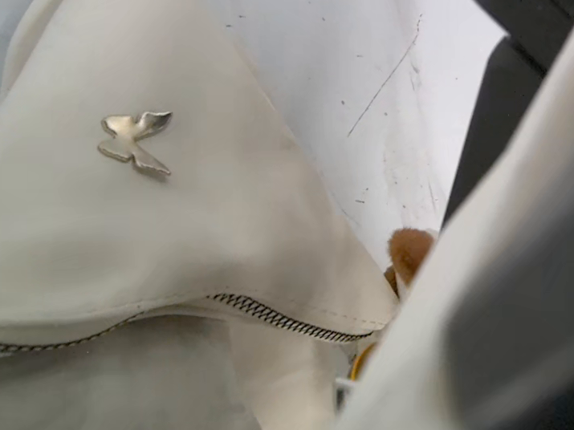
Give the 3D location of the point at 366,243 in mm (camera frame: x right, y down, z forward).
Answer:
(44, 15, 306)

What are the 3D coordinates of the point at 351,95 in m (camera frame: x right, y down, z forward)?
(0.037, -0.066, 0.325)

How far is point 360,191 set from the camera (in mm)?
312

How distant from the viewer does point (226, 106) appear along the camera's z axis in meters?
0.284

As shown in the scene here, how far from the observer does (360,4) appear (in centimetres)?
33.9

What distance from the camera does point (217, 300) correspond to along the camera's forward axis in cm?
26.4

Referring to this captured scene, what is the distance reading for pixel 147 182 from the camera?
254 mm

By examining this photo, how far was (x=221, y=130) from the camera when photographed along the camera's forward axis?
10.97 inches

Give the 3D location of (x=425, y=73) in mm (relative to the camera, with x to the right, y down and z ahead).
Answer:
(84, -83, 330)

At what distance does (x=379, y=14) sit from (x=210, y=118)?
0.431 ft

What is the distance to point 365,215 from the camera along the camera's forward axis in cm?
30.9

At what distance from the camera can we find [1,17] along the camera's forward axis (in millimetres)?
326

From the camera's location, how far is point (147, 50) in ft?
0.906
